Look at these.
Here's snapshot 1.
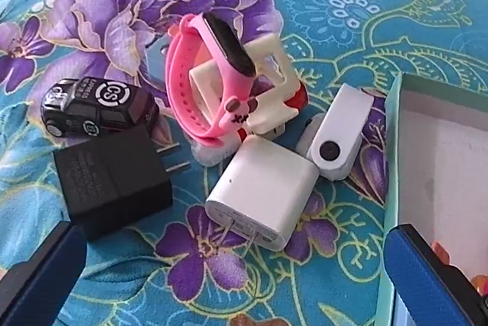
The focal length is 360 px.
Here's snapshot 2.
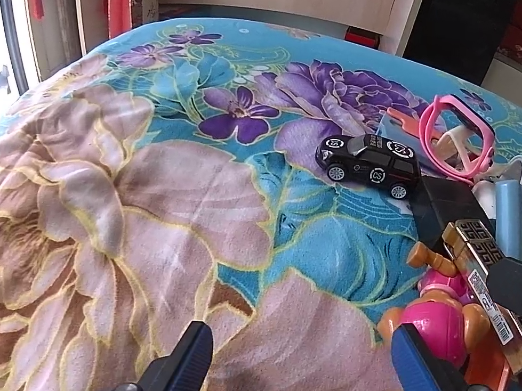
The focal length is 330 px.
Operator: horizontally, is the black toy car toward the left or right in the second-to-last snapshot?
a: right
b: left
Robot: b
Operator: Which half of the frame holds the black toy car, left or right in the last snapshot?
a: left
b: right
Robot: b
